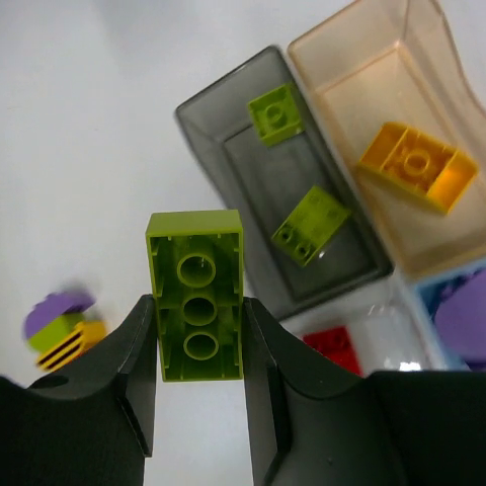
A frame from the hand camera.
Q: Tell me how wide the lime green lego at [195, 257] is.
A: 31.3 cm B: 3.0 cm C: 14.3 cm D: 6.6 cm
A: B: 3.0 cm
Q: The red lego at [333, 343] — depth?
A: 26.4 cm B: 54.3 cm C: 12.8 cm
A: A: 26.4 cm
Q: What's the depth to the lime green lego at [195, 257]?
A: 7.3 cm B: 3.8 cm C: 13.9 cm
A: C: 13.9 cm
